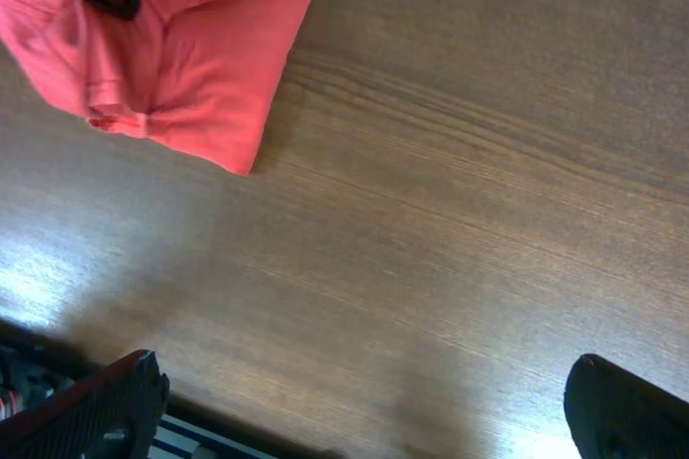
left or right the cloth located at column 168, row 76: left
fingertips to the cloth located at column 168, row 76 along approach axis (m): 0.32
